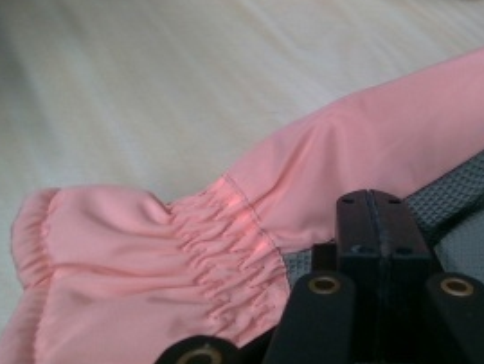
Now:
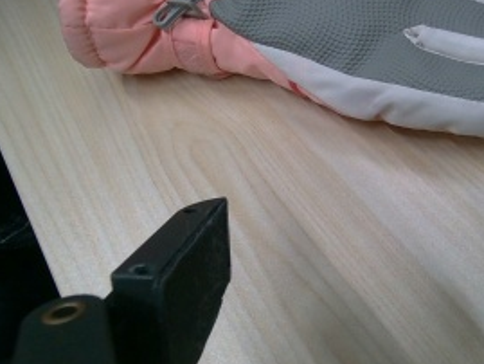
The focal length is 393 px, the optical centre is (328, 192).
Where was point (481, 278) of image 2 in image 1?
out of view
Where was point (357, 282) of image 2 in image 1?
out of view
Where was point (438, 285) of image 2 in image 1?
out of view
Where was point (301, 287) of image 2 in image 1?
out of view
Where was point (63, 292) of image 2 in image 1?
out of view
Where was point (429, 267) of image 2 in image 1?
out of view
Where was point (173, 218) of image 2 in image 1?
on the gripper
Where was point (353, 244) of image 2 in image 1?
out of view
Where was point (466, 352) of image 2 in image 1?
out of view
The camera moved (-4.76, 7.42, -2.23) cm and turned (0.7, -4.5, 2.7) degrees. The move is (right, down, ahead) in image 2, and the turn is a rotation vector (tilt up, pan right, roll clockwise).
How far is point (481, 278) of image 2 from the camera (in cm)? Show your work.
Match in image 1: out of view, so can't triangulate
Depth by eye ≈ 12.6 cm
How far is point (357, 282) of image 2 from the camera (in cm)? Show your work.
Match in image 1: out of view, so can't triangulate
Depth by eye ≈ 13.0 cm
